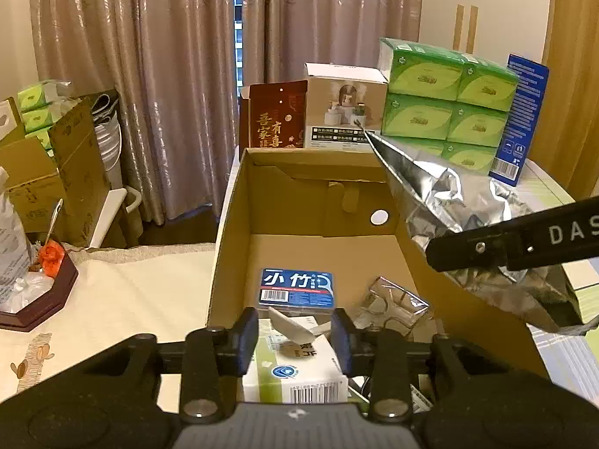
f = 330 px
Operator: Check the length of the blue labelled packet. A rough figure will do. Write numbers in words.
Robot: Seventy-six millimetres.
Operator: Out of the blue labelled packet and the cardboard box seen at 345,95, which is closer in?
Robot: The blue labelled packet.
